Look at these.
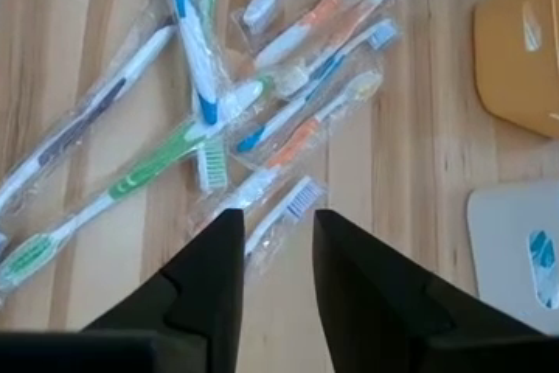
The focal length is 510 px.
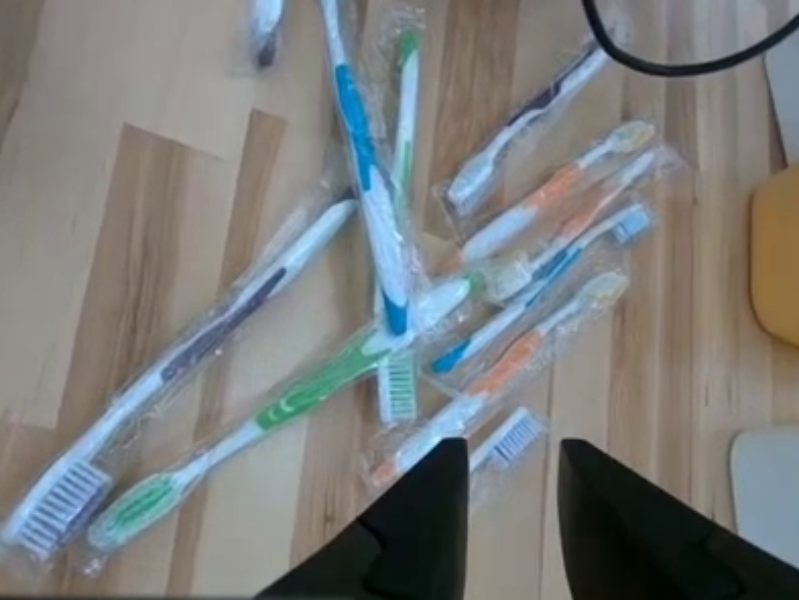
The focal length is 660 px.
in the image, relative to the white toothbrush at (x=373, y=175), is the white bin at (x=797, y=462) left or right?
right
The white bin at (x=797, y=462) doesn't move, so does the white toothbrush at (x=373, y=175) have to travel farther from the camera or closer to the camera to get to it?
farther
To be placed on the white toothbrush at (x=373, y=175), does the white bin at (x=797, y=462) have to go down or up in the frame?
up
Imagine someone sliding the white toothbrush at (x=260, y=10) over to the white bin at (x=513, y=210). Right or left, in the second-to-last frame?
right
